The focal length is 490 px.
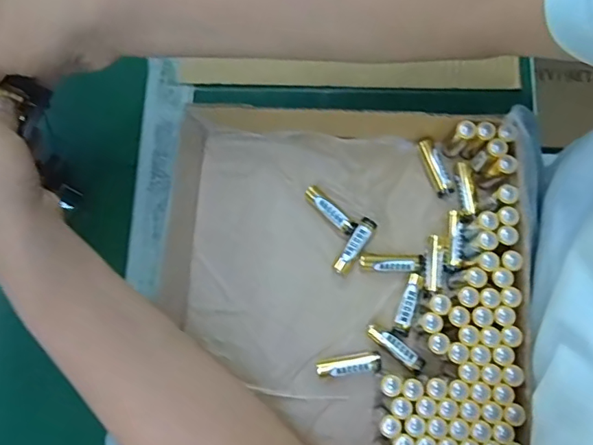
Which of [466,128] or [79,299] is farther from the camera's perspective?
[466,128]

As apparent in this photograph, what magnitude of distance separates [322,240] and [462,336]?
0.129m

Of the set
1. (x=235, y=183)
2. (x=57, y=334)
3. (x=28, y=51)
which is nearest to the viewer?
(x=57, y=334)

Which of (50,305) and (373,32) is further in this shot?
(373,32)

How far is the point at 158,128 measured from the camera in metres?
0.436

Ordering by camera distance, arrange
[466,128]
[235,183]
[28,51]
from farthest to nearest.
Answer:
1. [235,183]
2. [466,128]
3. [28,51]

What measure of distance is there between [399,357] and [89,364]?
0.215 meters

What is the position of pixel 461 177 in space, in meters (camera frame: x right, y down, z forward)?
(0.133, -0.036, 0.393)

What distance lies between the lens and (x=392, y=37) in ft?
1.061

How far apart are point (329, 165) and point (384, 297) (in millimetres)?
118

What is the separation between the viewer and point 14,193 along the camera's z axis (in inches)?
11.44

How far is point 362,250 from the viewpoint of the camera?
385mm

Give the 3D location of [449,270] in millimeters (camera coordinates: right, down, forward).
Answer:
(120, 38, 381)

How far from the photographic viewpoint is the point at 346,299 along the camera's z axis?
0.388m

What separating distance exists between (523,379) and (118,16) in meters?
0.351

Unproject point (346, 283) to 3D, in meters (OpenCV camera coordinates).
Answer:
(0.040, 0.049, 0.390)

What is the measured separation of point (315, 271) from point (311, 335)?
50 millimetres

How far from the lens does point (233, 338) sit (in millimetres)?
388

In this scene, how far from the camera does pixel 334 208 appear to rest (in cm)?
39.0

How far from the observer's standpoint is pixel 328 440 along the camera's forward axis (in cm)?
36.7

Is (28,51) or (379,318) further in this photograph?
(379,318)

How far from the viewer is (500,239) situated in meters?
0.344

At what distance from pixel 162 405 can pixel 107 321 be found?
0.059 m
